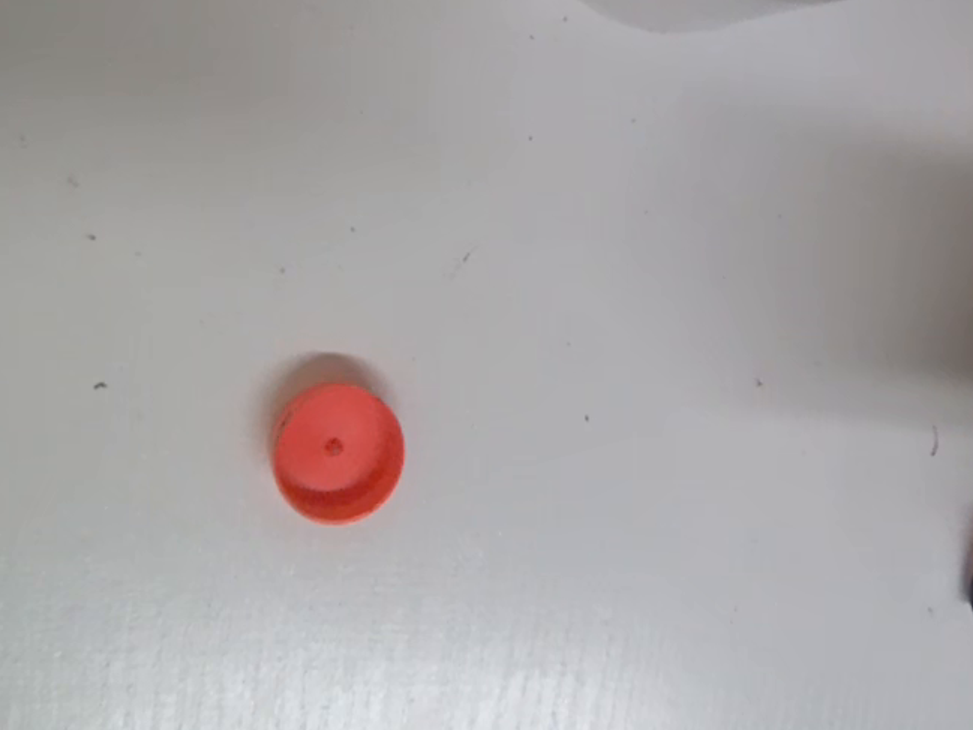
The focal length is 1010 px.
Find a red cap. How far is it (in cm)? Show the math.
Position in the image: (342, 442)
Edge pixels: (338, 382), (338, 522)
Apparent size = 522 - 382 = 140 px
Physical size ~ 2.7 cm
Distance = focal length * physical size / apparent size = 1010 * 2.7 / 140 = 19.5 cm
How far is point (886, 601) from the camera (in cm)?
27.3
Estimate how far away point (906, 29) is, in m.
0.24
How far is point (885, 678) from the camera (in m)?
0.28
